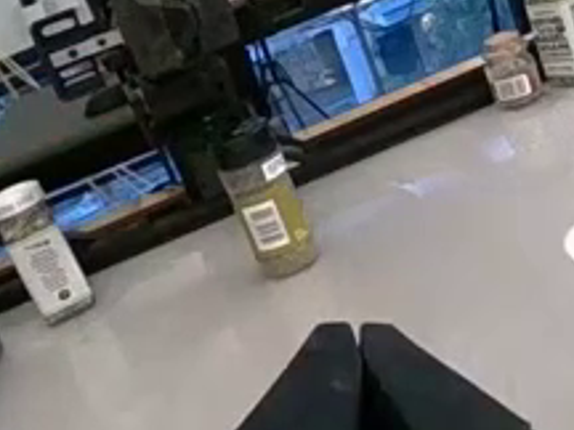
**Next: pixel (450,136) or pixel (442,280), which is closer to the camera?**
pixel (442,280)

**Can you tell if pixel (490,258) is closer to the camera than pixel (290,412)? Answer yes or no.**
No

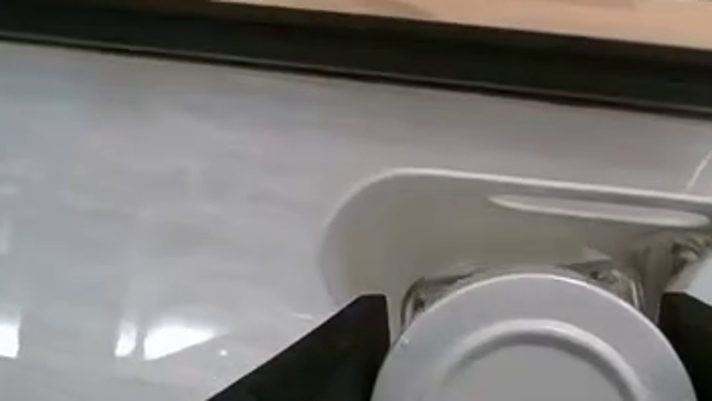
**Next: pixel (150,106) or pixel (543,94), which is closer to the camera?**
pixel (543,94)

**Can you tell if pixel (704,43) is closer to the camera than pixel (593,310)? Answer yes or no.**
No

